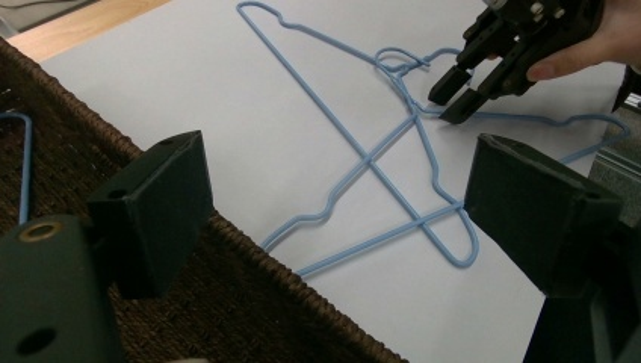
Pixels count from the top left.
Q: camera to point [345, 120] distance pls
[centimetres] Tell me briefly.
A: Its depth is about 31.6 cm.
Q: Please report the distance between the lens and point [34, 23]. [centimetres] Tell me briefly.
A: That's 136.2 cm.
Q: distance from camera to point [528, 297] in centimetres? Tell me briefly.
A: Roughly 23.3 cm from the viewpoint.
Q: Which has the lower depth value, point [502, 215] or point [236, 309]? Tell me briefly.
A: Pretty sure it's point [502, 215].
Q: Has point [564, 97] got more than 67 cm of space between it and the camera?
A: No
